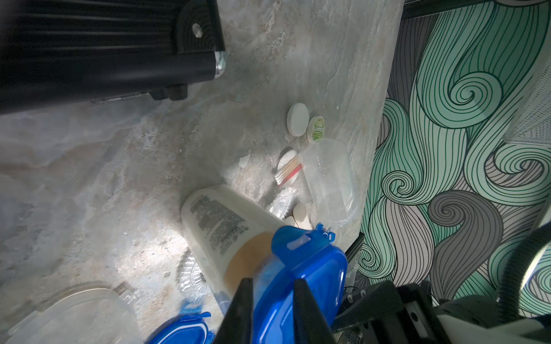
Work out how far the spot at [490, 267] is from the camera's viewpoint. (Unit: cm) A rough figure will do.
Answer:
approximately 58 centimetres
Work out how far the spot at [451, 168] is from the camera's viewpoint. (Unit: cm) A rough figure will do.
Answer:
approximately 59 centimetres
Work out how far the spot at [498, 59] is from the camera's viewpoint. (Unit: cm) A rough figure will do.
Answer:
approximately 48 centimetres
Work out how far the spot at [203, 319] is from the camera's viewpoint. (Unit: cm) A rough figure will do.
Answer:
approximately 26 centimetres
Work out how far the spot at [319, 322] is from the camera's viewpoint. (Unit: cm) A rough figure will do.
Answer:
approximately 7 centimetres
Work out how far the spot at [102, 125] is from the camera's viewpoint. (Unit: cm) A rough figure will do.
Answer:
approximately 14 centimetres
